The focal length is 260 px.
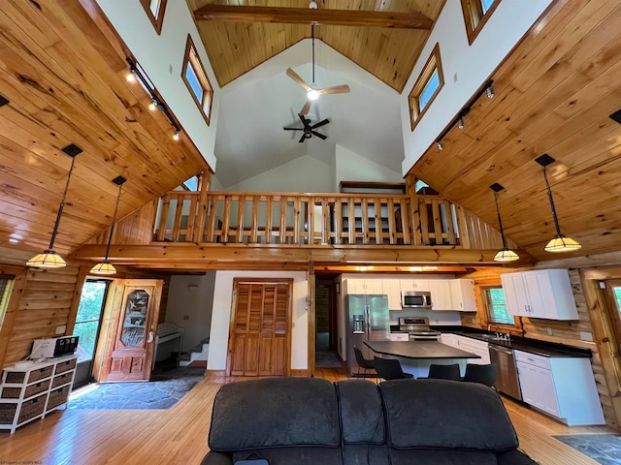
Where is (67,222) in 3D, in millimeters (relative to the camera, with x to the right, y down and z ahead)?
(-3143, -132, 3412)

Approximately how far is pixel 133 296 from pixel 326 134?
19.7 feet

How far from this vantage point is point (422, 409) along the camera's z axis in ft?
6.13

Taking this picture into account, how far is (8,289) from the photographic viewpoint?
3.44 meters

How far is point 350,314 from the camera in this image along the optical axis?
19.1ft

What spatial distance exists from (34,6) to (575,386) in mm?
6666

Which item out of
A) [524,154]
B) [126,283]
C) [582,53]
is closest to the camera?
[582,53]

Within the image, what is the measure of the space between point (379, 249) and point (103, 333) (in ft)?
18.6

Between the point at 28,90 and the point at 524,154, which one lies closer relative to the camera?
the point at 28,90

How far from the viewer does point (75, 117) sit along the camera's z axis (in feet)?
7.91

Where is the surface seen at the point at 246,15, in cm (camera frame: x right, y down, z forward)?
(-91, -309, 376)

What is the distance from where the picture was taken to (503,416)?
6.13ft

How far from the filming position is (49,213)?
314 centimetres

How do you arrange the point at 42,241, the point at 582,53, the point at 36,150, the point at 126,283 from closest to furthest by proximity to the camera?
the point at 582,53 → the point at 36,150 → the point at 42,241 → the point at 126,283

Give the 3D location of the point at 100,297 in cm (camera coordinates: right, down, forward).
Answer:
(-428, 133, 538)

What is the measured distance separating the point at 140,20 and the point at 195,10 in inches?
65.8

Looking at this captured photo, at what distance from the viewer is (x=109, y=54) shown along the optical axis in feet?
7.18

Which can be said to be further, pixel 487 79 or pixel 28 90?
pixel 487 79

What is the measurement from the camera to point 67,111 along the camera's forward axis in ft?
7.67

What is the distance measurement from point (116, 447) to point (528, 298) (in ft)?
19.9

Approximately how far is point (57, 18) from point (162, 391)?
5.32m

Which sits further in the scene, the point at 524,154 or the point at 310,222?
the point at 310,222

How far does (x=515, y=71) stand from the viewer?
2.34 m
